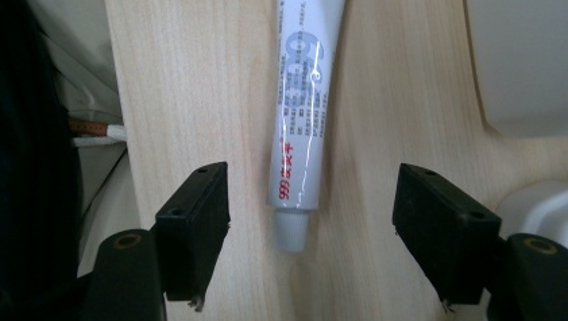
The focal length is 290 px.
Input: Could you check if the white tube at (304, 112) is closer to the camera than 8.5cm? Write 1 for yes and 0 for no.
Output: 0
